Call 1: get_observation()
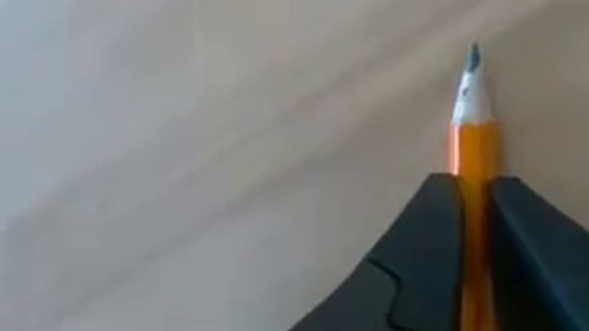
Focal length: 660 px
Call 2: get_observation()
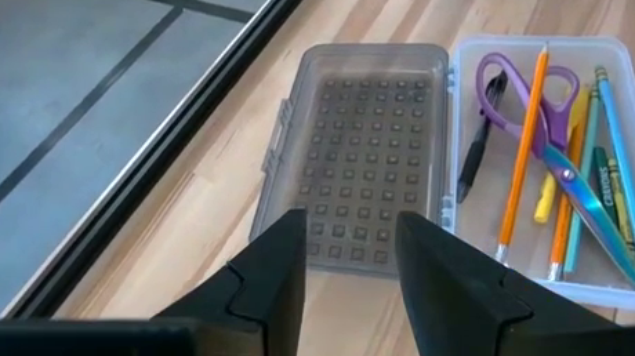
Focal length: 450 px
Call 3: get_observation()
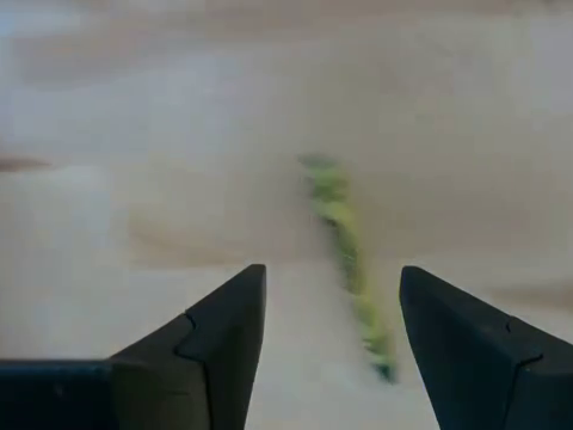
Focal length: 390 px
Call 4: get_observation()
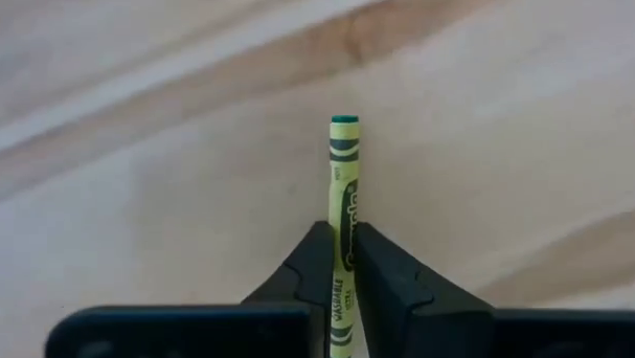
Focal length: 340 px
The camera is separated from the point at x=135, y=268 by 0.10 m.
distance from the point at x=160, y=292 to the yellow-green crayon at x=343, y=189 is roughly 0.07 m
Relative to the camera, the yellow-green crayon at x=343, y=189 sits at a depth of 0.10 m.
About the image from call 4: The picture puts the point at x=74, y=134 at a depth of 0.09 m.
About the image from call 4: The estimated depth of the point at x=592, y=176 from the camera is 0.11 m.
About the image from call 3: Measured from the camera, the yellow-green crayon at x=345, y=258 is 0.14 m away.
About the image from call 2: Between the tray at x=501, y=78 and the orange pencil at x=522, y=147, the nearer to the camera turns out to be the orange pencil.
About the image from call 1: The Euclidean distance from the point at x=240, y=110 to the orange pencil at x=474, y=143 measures 0.04 m.
